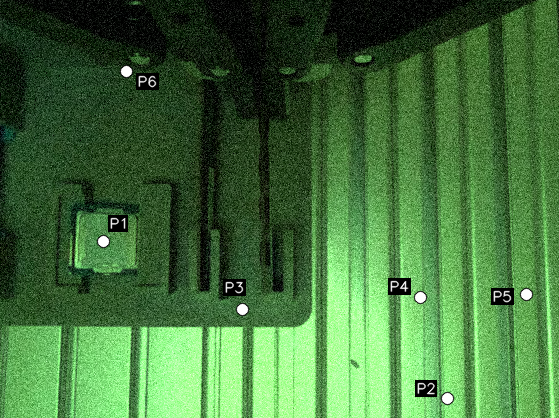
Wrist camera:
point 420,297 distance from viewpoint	24.7 centimeters.
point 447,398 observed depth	23.8 centimeters.
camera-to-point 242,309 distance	24.4 centimeters.
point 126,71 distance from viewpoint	26.7 centimeters.
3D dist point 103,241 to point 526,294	22.6 centimeters.
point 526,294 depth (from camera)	24.3 centimeters.
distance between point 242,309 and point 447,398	11.8 centimeters.
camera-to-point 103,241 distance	24.5 centimeters.
